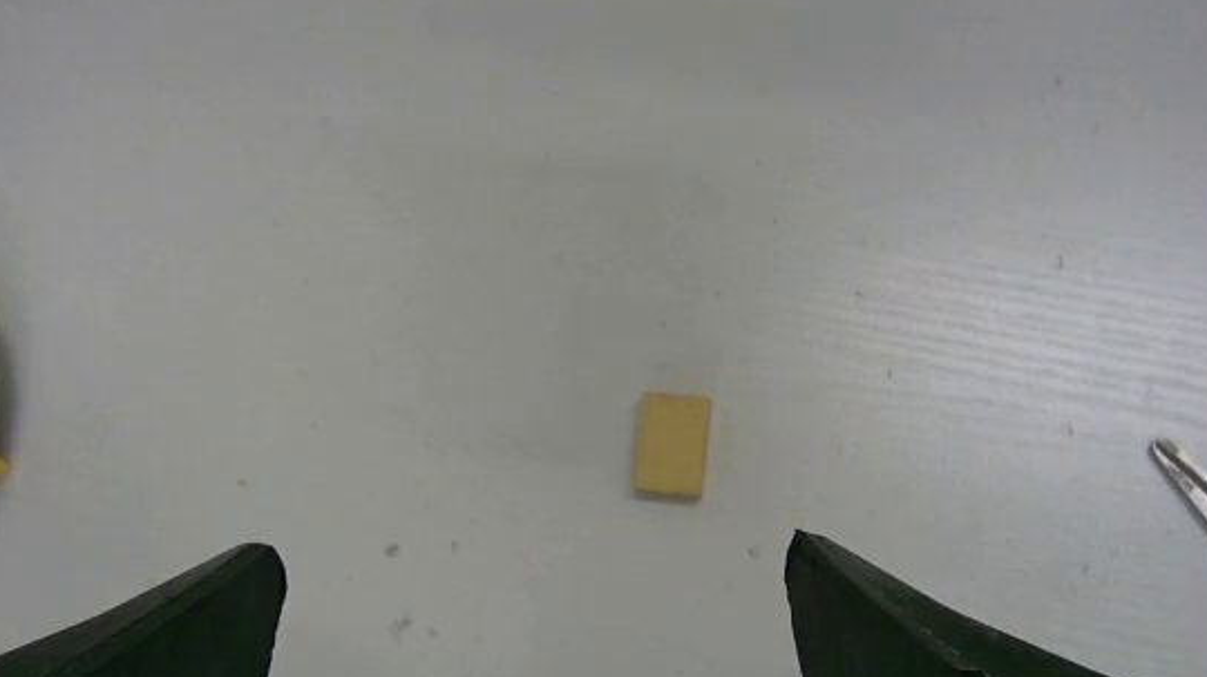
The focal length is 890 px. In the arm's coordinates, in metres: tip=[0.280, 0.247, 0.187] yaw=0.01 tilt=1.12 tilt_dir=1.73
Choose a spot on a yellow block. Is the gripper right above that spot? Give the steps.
Yellow block: at (671, 459)
Going straight down, the gripper lands at: (692, 597)
Error right in the image: about -0.003 m
Error up in the image: about 0.044 m
Image right, in the arm's axes = (cos(yaw), sin(yaw)) = (cos(0.01), sin(0.01)) = (1.000, 0.010)
Image up, in the arm's axes = (-sin(yaw), cos(yaw)) = (-0.010, 1.000)
Move = error right * image right + error up * image up = -0.003 * (1.000, 0.010) + 0.044 * (-0.010, 1.000) = (-0.003, 0.044) m
New position = tip + move = (0.280, 0.247) + (-0.003, 0.044) = (0.277, 0.291) m
Distance to move = sqrt((-0.003)^2 + 0.044^2) = 0.044 m
Lined up (within 0.02 m)? 0.044 >= 0.02, so no
